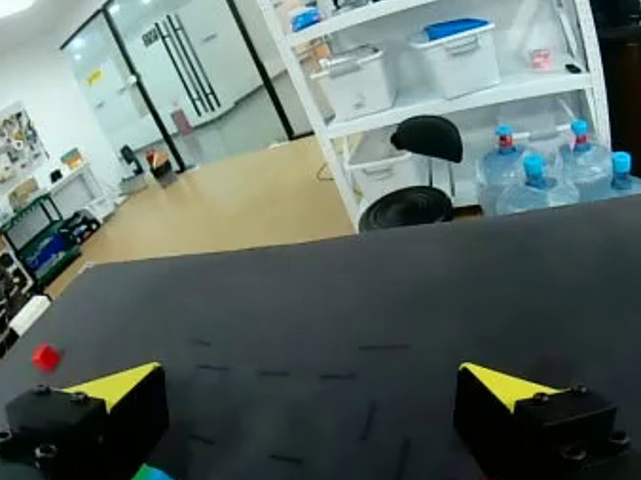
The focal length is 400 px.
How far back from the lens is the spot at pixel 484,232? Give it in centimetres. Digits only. 40.7
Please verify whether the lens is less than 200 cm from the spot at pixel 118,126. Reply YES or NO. NO
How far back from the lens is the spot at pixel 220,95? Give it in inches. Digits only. 141.6
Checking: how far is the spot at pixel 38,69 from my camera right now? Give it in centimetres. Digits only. 348.9
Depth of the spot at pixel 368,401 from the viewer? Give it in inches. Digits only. 11.6
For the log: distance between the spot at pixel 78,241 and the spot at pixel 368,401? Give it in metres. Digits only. 4.136
